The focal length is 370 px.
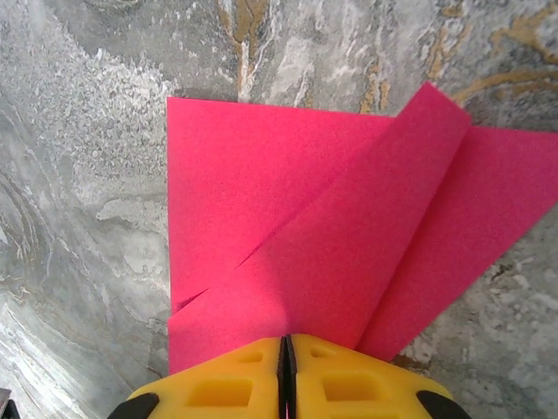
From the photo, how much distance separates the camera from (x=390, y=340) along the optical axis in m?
0.08

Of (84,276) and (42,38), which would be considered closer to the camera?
(42,38)

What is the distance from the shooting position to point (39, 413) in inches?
9.06

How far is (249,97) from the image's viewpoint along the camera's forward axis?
3.37 inches

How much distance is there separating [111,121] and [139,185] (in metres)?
0.02

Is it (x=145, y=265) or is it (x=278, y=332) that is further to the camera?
(x=145, y=265)

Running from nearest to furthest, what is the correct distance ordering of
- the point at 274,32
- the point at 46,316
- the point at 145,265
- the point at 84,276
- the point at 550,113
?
the point at 550,113 < the point at 274,32 < the point at 145,265 < the point at 84,276 < the point at 46,316

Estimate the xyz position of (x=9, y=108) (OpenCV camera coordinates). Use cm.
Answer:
(-11.7, -4.4, 16.1)

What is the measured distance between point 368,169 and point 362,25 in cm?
2.7

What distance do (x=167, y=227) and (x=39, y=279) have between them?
11.2cm

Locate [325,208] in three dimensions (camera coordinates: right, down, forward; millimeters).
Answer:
(10, 0, 78)

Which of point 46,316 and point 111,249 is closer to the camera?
point 111,249

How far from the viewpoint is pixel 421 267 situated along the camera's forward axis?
6.9cm

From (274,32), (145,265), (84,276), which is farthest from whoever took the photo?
(84,276)

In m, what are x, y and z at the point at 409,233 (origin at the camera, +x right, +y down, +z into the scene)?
(0.025, 0.004, 0.069)

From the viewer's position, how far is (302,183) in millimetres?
80

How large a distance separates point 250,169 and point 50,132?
10.3cm

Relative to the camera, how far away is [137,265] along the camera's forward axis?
5.06 inches

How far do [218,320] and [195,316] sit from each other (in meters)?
0.01

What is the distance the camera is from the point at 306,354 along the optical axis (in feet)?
0.26

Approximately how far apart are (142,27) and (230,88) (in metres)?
0.04

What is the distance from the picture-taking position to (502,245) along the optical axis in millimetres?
61

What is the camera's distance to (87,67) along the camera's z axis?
0.397ft
